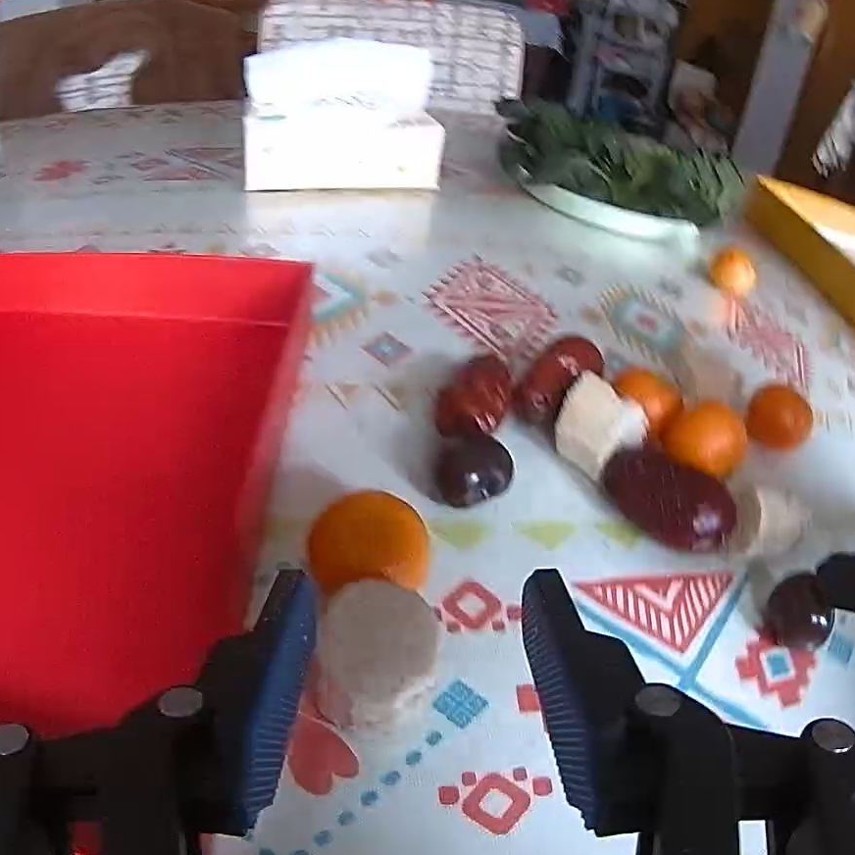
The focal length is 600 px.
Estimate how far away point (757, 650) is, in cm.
17.8
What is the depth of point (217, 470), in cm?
20.8
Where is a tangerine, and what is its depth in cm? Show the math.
Pixel: (364, 534)
Endpoints: (307, 546), (427, 537)
Span in the image = √((427 - 307)² + (546 - 537)²) = 120 px
Actual span ≈ 3.4 cm
Distance = focal length · actual span / span in the image = 600 · 3.4 / 120 = 17.0 cm
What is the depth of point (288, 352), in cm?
21.1
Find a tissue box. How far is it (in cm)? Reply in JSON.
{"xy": [287, 153], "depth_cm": 37.4}
